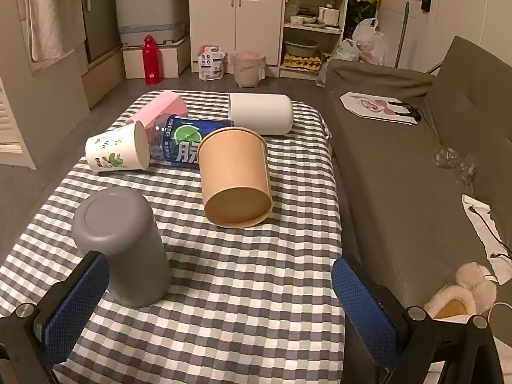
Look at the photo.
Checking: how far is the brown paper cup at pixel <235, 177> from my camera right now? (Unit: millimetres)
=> In this image, the depth of the brown paper cup at pixel <235, 177> is roughly 264 mm.
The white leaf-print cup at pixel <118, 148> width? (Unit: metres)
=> The white leaf-print cup at pixel <118, 148> is approximately 0.058 m in width.
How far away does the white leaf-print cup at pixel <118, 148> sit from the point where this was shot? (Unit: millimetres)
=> The z-distance from the camera to the white leaf-print cup at pixel <118, 148> is 338 mm.
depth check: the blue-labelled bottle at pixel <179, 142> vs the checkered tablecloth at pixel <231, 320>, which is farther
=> Depth comparison of the blue-labelled bottle at pixel <179, 142> and the checkered tablecloth at pixel <231, 320>: the farther is the blue-labelled bottle.
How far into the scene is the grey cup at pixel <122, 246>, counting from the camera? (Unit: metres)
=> Along the camera's viewing axis, the grey cup at pixel <122, 246> is 0.174 m out.
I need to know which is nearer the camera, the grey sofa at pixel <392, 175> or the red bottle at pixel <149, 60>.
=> The grey sofa at pixel <392, 175> and the red bottle at pixel <149, 60> differ in depth, and the closer of them is the grey sofa.
